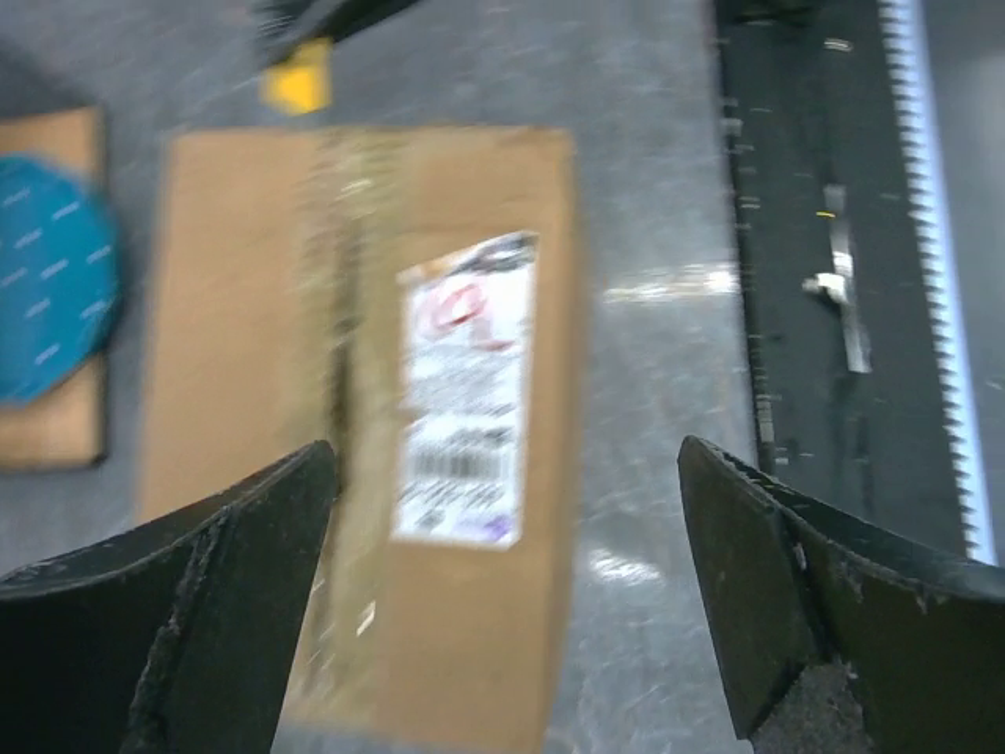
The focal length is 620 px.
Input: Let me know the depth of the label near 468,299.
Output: About 10.2 in.
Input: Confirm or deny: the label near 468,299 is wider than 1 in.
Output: Yes.
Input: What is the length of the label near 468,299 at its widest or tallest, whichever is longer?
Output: About 4.8 in.
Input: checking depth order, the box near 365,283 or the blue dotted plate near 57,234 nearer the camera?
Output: The box.
